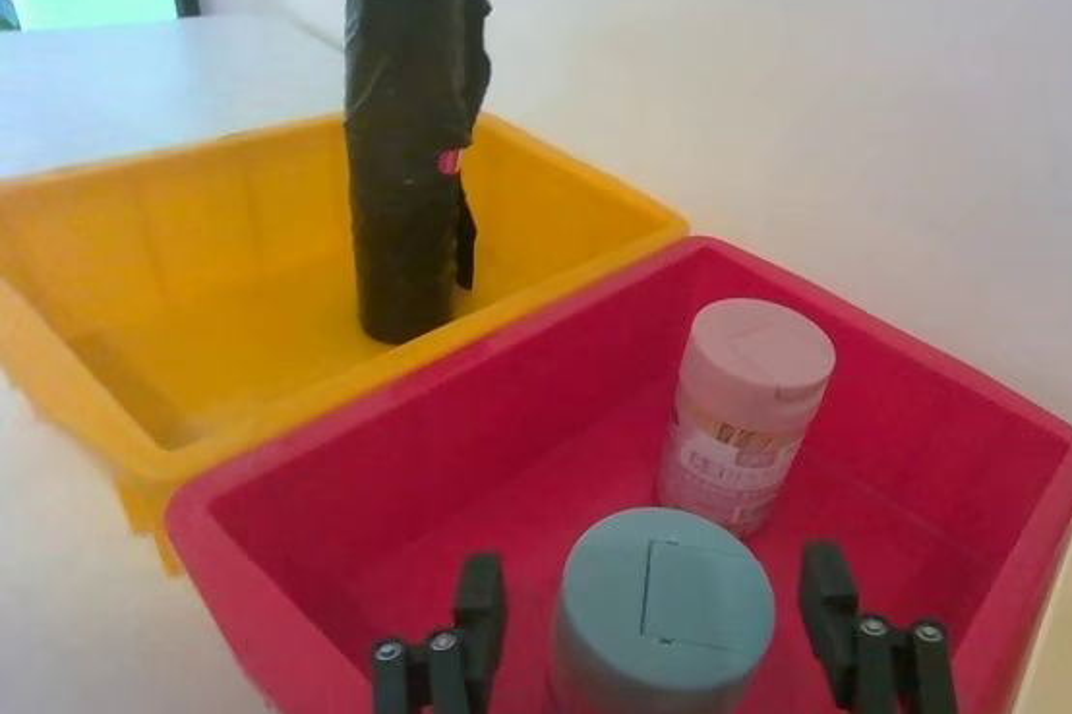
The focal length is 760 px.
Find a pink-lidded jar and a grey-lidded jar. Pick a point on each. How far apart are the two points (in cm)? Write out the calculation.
Pink-lidded jar: at (749, 416), depth: about 24.4 cm
Grey-lidded jar: at (649, 649), depth: about 15.7 cm
Offset in the image plane: about 5.9 cm
Depth offset = 24.4 - 15.7 = 8.7 cm
Straight-line distance = sqrt(offset in the image plane^2 + depth offset^2) = sqrt(5.9^2 + 8.7^2) = 10.5 cm
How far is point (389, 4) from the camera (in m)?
0.241
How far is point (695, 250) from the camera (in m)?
0.318
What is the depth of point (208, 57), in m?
0.529
